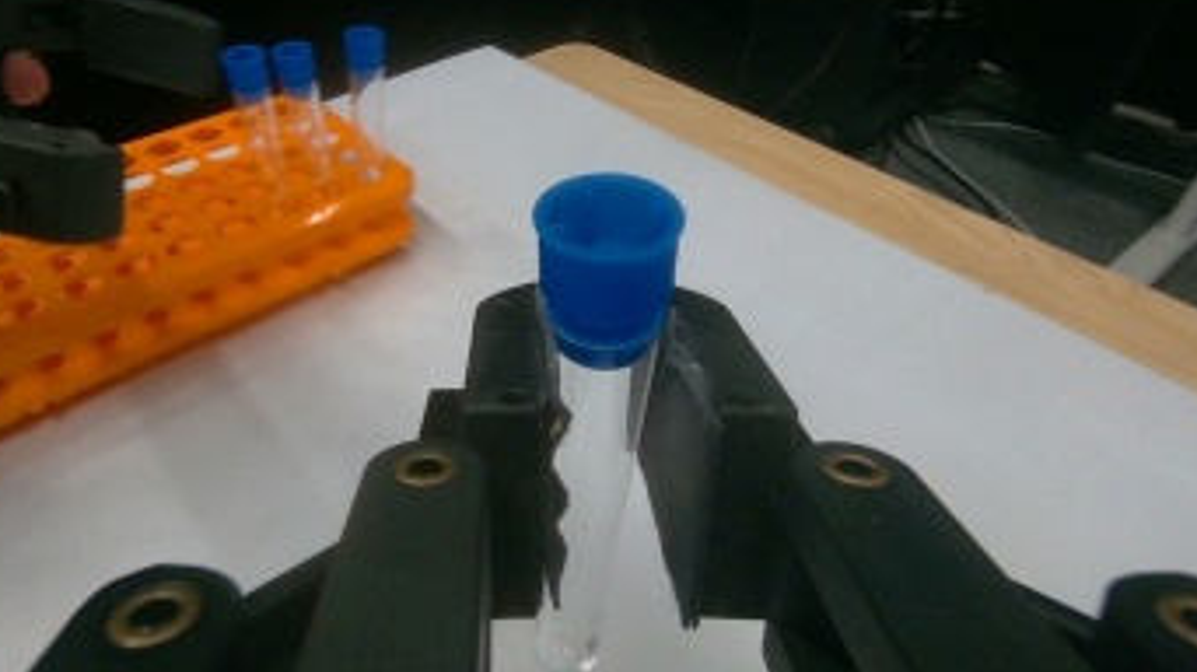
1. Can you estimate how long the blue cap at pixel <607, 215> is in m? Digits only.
0.019
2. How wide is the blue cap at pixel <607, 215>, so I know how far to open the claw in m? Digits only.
0.012
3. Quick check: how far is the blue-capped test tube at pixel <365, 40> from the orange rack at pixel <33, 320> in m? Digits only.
0.174
